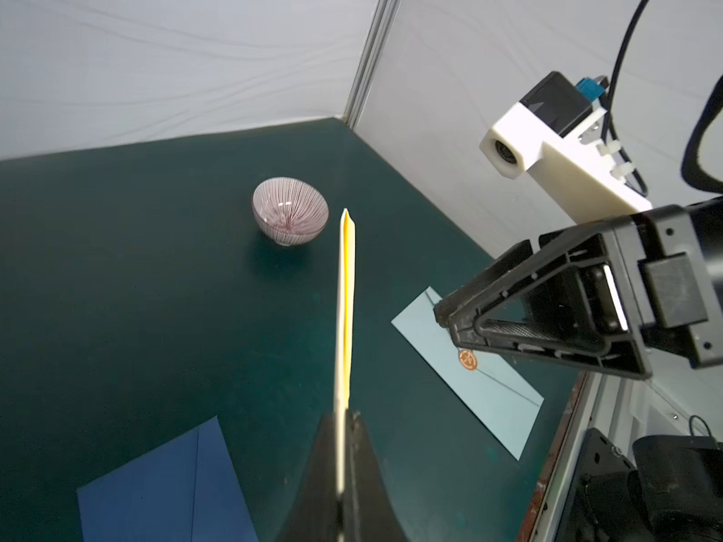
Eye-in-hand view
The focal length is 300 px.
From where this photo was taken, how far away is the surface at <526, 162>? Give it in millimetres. Approximately 176 millimetres.
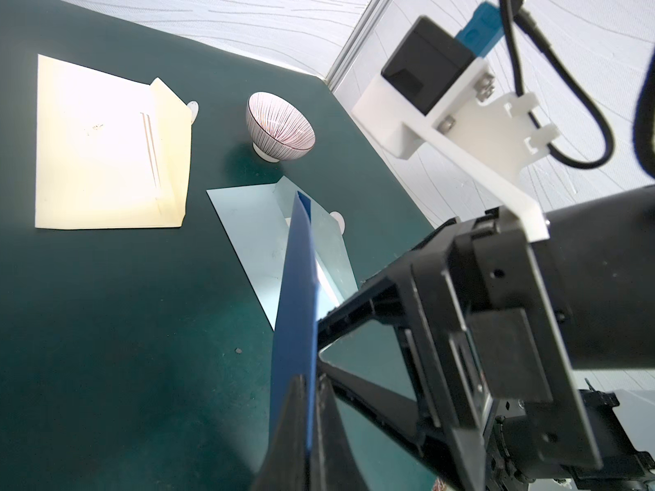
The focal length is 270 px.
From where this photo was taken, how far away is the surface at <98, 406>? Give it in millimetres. Approximately 178 millimetres.
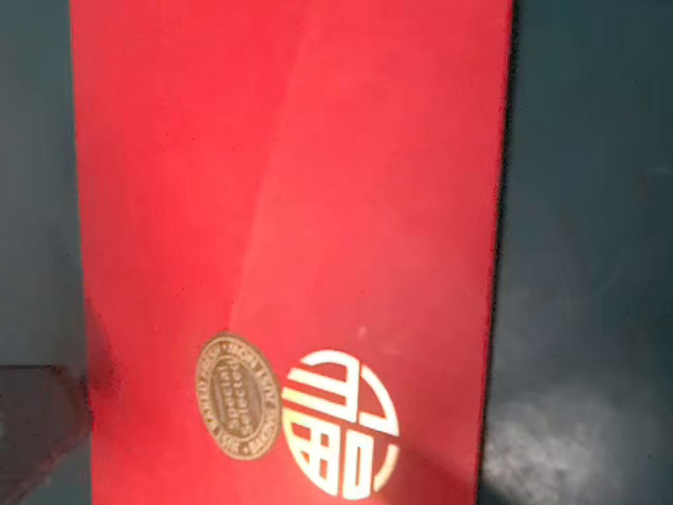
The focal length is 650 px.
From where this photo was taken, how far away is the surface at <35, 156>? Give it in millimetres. Approximately 170 millimetres.
